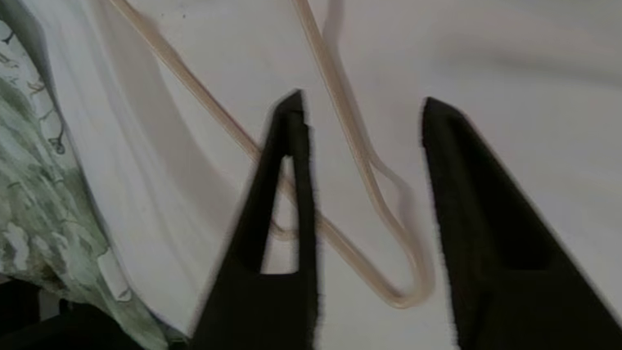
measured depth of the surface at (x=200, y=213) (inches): 9.1
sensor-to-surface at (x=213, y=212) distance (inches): 8.9
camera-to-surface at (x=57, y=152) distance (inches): 11.9
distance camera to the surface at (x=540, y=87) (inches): 4.6
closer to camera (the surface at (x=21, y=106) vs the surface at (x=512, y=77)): surface at (x=512, y=77)
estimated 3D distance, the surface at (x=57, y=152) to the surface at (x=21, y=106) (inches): 1.5
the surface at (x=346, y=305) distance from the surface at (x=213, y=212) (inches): 2.7
